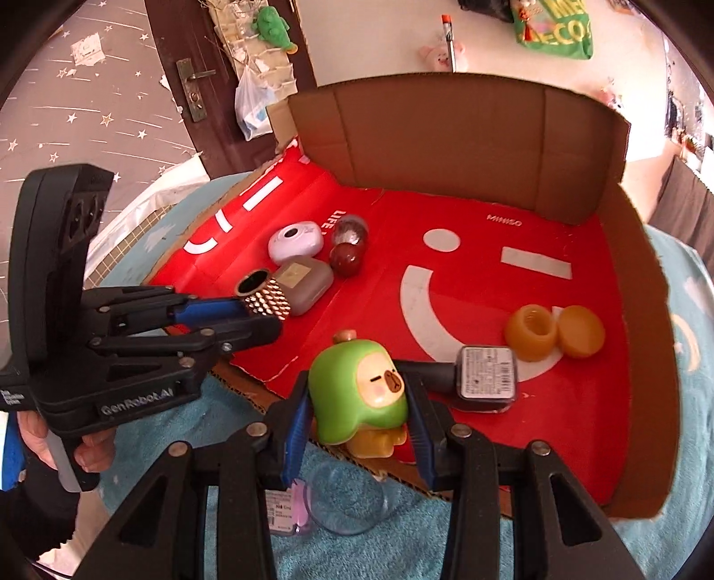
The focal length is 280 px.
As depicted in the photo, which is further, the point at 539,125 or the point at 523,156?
the point at 523,156

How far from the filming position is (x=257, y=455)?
6.7 centimetres

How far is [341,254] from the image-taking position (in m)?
0.206

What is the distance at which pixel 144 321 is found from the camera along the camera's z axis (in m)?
0.134

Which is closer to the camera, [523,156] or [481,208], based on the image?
[523,156]

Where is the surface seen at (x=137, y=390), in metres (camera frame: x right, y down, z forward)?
(-0.087, 0.032, 0.078)

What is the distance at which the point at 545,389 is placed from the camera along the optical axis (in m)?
0.132

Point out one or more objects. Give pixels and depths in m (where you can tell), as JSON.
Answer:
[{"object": "clear cup", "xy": [348, 500]}, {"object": "orange open container", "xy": [554, 333], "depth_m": 0.135}]

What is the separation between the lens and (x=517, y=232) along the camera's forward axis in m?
0.220

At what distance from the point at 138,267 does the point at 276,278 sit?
0.336 metres

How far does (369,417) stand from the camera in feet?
0.290

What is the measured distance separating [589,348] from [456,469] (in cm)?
13.2

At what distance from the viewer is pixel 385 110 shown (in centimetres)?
22.2

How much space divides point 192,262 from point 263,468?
9.02 inches

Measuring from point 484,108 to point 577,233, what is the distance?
0.490 ft

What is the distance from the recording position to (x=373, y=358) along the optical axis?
0.099 m

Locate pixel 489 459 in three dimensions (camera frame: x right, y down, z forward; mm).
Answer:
(36, 41, 60)

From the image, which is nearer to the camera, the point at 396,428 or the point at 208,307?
the point at 396,428
